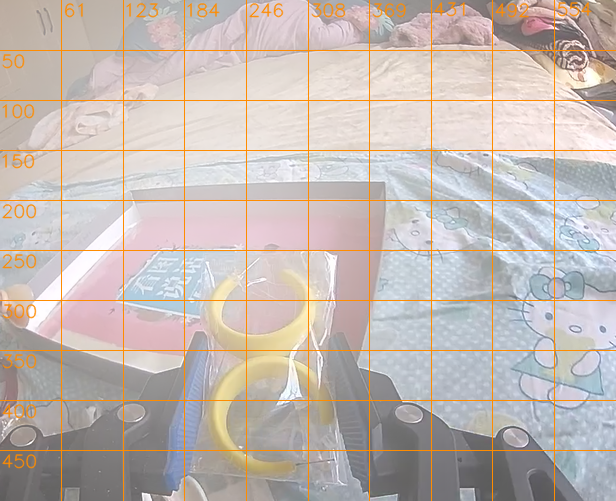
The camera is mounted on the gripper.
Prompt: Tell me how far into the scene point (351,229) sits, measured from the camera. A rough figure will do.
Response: I'd estimate 34 cm.

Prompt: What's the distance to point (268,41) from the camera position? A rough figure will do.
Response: It's about 131 cm away.

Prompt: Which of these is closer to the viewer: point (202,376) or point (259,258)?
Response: Point (202,376) is closer to the camera.

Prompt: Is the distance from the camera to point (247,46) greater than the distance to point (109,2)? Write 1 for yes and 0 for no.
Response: 0

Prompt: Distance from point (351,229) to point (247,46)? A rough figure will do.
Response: 131 cm or so.

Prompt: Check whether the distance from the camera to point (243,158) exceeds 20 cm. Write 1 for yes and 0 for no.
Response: 1

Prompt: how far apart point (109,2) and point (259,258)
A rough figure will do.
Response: I'd say 300 cm.

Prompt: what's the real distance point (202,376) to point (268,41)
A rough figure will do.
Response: Looks like 149 cm.

